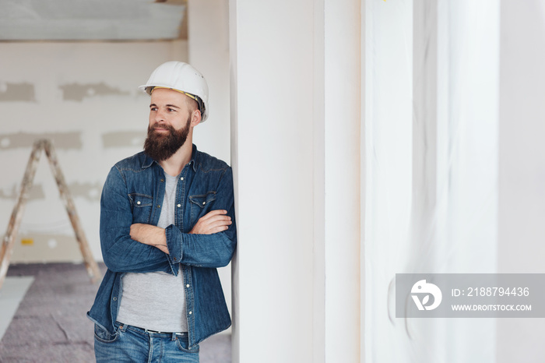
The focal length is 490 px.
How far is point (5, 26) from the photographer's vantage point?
5387 millimetres

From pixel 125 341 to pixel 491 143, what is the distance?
1.22 meters

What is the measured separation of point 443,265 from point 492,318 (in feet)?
0.47

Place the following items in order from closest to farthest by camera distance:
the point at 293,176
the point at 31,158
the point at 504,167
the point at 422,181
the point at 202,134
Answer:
the point at 504,167
the point at 422,181
the point at 293,176
the point at 202,134
the point at 31,158

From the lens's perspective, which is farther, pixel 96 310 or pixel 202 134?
pixel 202 134

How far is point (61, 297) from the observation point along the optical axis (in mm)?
4727

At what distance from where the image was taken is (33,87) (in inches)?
242

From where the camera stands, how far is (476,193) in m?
0.95

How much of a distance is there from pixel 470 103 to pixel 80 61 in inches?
238

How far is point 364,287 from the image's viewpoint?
128 centimetres

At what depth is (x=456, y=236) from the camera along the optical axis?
101 centimetres

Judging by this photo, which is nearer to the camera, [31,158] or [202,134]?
[202,134]

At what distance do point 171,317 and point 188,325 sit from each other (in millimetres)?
61

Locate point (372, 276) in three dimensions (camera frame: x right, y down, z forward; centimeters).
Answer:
(26, 24, 126)

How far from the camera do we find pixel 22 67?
20.2 feet

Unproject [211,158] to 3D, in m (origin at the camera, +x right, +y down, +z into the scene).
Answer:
(-0.21, -0.08, 1.69)

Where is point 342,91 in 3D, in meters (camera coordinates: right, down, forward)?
(0.19, -0.24, 1.31)

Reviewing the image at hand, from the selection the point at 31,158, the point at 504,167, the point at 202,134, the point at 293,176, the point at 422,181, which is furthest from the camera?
the point at 31,158

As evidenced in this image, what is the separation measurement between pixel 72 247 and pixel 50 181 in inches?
34.4

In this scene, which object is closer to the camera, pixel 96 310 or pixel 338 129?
pixel 338 129

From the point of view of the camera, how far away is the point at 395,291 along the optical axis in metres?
1.21

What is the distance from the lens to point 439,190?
1.05 meters

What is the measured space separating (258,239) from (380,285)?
417 mm
